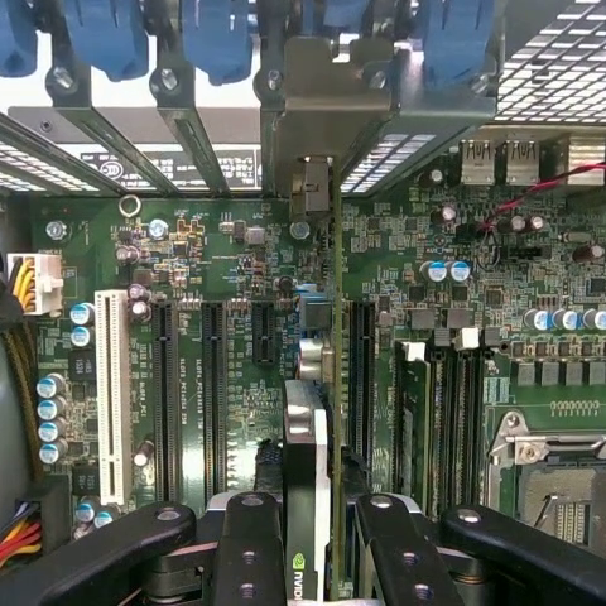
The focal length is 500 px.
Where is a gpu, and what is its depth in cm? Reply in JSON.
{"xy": [307, 469], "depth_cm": 12.9}
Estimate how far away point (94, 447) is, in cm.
20.9
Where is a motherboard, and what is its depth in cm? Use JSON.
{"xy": [231, 251], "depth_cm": 20.7}
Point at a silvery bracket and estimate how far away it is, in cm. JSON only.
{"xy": [312, 126], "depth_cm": 10.8}
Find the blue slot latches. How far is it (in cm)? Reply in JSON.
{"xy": [219, 33], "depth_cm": 8.4}
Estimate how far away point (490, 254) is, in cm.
20.9
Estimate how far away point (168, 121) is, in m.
0.108
